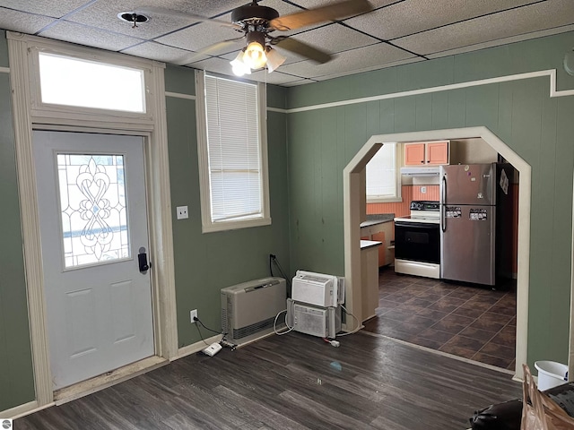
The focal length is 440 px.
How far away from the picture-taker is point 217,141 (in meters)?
4.26

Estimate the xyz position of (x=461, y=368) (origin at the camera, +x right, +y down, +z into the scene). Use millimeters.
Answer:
(1446, 1275, 3652)

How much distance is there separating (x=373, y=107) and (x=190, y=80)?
1727 mm

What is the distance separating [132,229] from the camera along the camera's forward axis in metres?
3.75

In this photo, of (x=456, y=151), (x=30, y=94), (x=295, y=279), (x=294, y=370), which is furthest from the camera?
(x=456, y=151)

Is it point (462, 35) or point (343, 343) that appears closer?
point (462, 35)

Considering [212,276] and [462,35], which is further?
[212,276]

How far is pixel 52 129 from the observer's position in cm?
319

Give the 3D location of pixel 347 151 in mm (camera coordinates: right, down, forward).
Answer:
(610, -638, 4441)

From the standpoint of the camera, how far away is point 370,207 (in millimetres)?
7430

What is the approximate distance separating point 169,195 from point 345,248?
1837mm

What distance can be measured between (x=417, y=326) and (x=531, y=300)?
4.74 feet

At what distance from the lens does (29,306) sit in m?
3.07

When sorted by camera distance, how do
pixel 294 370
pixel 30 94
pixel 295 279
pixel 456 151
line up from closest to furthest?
pixel 30 94 → pixel 294 370 → pixel 295 279 → pixel 456 151

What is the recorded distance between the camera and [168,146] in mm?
3830

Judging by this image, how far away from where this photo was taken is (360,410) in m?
3.04

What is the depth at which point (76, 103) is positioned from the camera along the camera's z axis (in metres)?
3.27

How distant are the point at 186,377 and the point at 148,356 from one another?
0.55m

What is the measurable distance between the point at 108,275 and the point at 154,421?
49.1 inches

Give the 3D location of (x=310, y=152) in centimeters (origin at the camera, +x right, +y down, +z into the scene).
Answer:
(26, -67, 473)

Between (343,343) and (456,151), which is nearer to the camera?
(343,343)

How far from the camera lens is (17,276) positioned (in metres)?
3.02

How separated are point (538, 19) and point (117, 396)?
12.9 ft
